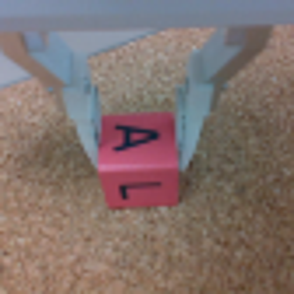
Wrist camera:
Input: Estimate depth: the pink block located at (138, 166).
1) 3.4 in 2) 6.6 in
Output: 2) 6.6 in
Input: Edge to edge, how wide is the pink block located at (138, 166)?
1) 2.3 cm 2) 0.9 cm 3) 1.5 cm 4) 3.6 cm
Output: 4) 3.6 cm
